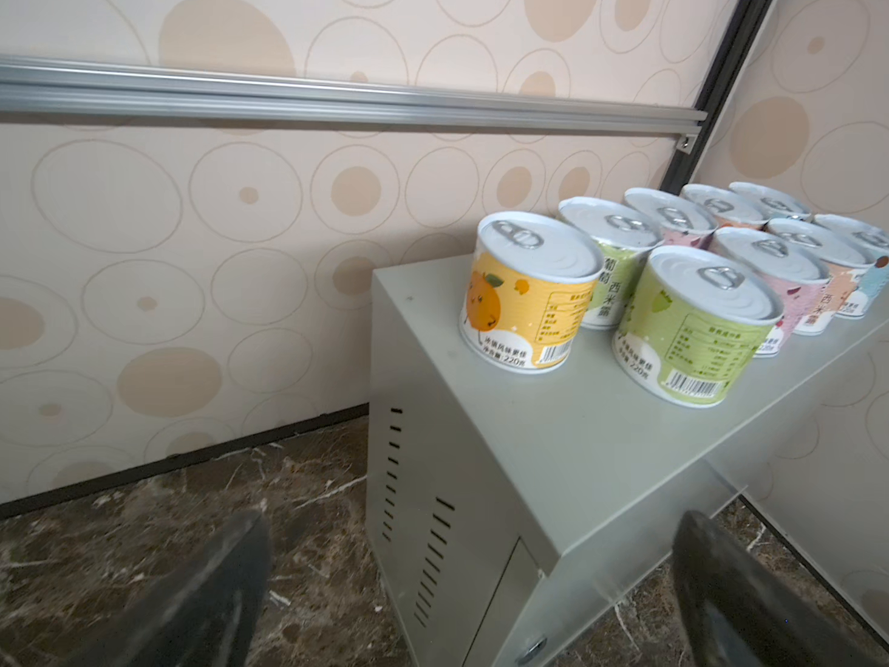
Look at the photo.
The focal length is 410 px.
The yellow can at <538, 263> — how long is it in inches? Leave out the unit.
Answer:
3.8
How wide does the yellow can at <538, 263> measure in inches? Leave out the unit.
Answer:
2.6
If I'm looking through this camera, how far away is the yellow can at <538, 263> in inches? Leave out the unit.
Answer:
8.6
